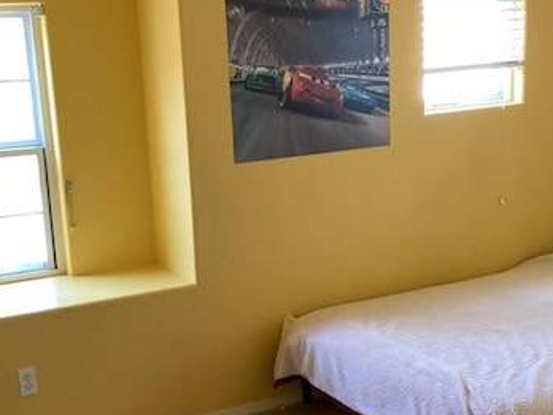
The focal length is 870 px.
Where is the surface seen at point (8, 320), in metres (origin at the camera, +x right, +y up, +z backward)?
(-0.98, -0.41, -3.16)

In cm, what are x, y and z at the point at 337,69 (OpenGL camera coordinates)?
(25, 57, -368)

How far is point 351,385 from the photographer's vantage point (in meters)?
3.21

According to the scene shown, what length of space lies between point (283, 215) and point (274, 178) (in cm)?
16

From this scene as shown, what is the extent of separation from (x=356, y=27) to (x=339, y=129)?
422mm

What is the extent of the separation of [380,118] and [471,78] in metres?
0.60

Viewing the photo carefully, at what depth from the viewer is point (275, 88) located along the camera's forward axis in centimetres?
356

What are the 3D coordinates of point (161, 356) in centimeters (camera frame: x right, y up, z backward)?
(-47, -60, -348)

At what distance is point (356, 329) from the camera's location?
3.40m

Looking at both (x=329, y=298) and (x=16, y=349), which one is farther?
(x=329, y=298)

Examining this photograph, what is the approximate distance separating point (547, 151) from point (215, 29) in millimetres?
1834

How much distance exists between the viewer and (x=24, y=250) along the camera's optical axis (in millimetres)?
3668

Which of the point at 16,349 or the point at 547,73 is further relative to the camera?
the point at 547,73

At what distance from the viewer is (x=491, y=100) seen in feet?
13.7

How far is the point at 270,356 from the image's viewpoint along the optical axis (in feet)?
12.2

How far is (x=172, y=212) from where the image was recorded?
3657 millimetres

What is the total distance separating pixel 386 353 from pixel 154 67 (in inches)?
59.0

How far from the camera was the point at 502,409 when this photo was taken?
2.67 meters

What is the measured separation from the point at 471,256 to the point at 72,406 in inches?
78.3

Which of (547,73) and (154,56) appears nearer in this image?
(154,56)

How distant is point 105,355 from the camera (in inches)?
132
